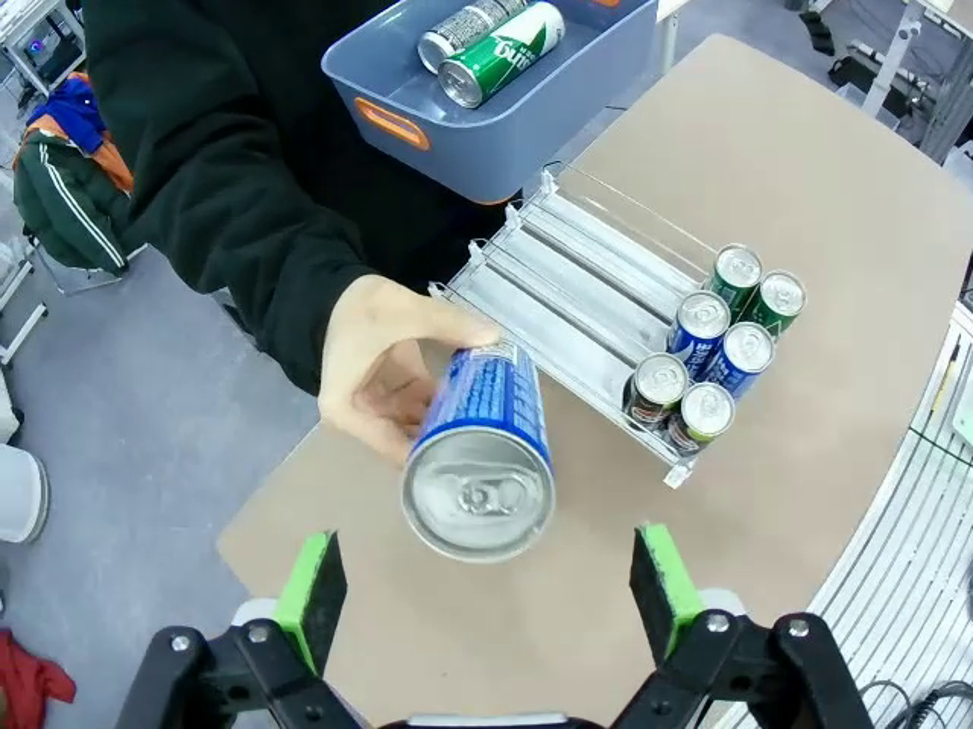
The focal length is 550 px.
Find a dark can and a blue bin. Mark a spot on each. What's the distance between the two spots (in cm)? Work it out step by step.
Dark can: pixel (657, 386), depth ~ 50.0 cm
Blue bin: pixel (484, 151), depth ~ 37.5 cm
Gap across the image ~ 23.8 cm
Depth gap = 50.0 - 37.5 = 12.5 cm
Distance = sqrt(gap across the image**2 + depth gap**2) = sqrt(23.8**2 + 12.5**2) = 26.9 cm
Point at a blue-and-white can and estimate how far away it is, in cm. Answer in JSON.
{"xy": [701, 322], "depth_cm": 49.7}
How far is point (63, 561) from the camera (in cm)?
154.9
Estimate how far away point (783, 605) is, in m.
0.515
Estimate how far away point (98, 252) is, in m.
1.657
